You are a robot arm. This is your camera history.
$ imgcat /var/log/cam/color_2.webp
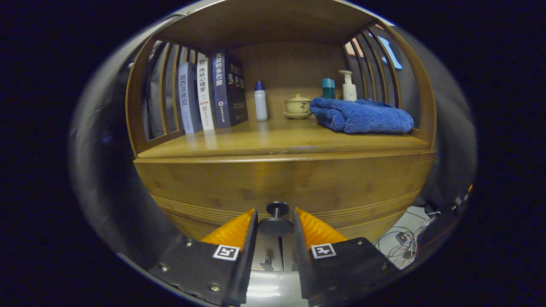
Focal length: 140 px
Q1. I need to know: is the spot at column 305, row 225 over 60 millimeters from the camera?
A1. yes

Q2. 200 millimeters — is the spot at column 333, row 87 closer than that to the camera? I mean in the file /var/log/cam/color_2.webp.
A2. no

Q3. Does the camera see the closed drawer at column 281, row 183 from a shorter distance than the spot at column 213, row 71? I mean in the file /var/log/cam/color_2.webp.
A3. yes

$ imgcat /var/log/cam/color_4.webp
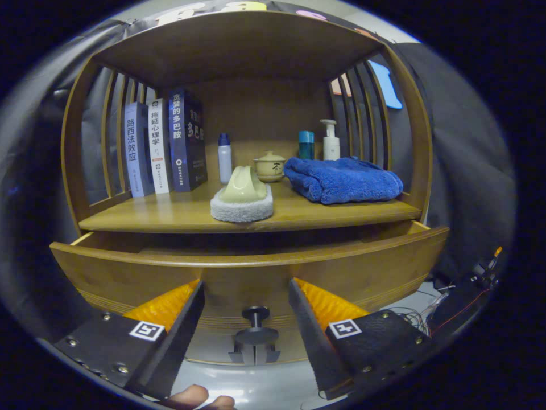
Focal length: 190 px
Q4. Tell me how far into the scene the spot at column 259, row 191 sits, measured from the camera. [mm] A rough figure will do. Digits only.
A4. 226

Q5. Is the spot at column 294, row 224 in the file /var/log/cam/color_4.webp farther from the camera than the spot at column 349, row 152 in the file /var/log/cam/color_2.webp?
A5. yes

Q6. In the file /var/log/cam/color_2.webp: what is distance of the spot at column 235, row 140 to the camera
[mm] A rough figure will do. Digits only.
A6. 195

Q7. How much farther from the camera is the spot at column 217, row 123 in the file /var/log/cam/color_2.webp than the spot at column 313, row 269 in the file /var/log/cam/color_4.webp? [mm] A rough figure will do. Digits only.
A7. 212

